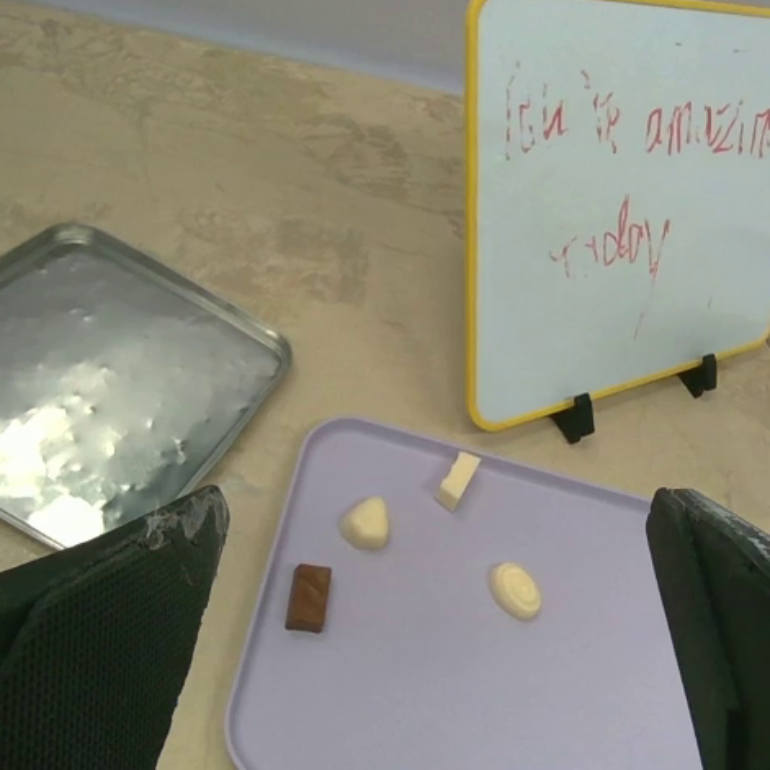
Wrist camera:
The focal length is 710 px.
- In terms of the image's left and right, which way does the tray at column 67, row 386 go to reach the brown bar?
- right
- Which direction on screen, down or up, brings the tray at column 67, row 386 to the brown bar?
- down
